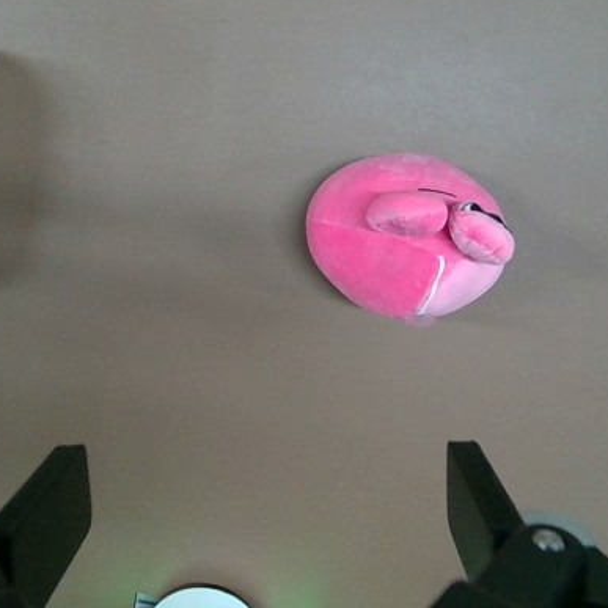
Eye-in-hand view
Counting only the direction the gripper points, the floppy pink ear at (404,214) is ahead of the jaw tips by thirty centimetres.
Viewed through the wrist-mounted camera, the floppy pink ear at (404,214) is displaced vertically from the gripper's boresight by four centimetres up.
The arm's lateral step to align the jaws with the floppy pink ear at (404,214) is nine centimetres right.
